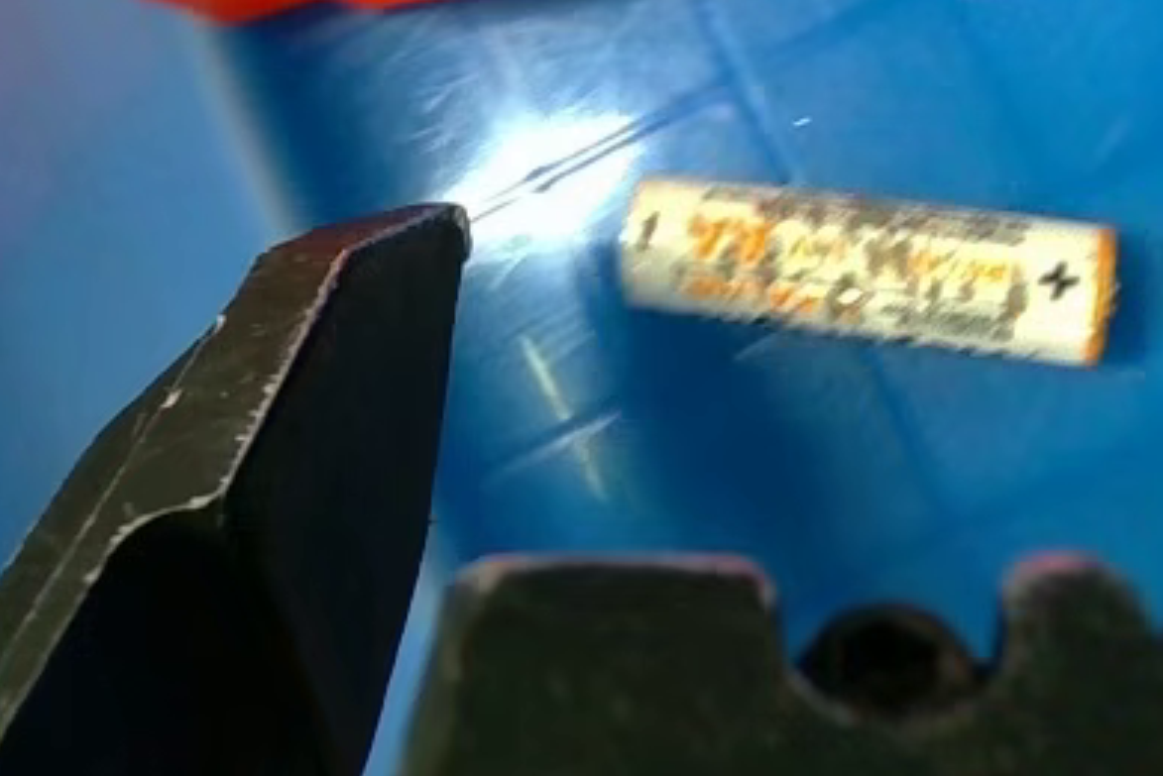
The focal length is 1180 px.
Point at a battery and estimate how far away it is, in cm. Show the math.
Pixel: (974, 280)
Endpoints: (623, 234), (1113, 299)
Span in pixels = √((1113 − 623)² + (299 − 234)²) = 494 px
Real span ≈ 4.4 cm
Depth = focal length × real span / span in pixels = 1180 × 4.4 / 494 = 10.5 cm
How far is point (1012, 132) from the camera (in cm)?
11.4
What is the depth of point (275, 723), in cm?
6.6
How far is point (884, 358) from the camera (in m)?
0.11
